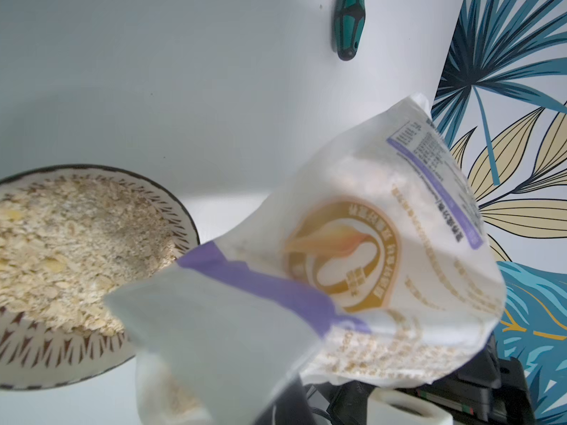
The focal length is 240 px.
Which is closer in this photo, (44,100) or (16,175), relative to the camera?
(16,175)

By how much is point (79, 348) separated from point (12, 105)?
0.433 feet

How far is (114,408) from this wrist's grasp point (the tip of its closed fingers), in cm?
21.9

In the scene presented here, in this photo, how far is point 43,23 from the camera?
4.61 inches

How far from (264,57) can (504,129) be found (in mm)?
512

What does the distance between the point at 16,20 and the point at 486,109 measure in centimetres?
66.3

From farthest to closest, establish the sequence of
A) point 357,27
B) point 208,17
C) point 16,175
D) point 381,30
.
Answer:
point 381,30 > point 357,27 > point 208,17 > point 16,175

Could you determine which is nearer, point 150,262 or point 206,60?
point 150,262

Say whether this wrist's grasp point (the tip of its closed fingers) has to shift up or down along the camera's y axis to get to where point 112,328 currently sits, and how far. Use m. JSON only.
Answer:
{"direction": "down", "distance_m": 0.020}

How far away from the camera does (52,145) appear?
133 mm

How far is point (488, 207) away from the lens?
1.631 ft

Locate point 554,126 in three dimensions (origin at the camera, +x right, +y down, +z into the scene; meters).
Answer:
(0.463, -0.138, 0.429)

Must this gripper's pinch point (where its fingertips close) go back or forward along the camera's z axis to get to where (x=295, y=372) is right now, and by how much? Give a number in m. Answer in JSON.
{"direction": "back", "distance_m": 0.021}

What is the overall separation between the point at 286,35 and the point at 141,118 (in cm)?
15.1

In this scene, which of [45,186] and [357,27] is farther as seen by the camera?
[357,27]

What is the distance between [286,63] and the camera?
0.230 meters

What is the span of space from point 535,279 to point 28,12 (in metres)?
0.711

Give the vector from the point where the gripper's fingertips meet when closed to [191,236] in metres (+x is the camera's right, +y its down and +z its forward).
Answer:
(-0.057, -0.035, 0.059)

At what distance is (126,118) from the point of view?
0.505 feet

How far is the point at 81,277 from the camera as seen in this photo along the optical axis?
12.8 cm

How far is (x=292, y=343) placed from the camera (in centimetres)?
7.8

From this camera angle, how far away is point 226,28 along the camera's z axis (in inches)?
7.17

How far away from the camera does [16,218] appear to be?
108 mm

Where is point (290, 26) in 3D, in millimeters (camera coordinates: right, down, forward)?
(6, -163, 222)

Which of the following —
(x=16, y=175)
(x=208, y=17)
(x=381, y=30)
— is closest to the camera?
(x=16, y=175)

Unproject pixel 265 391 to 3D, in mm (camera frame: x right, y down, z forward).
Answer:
(-5, 47, 67)

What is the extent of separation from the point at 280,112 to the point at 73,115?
166 millimetres
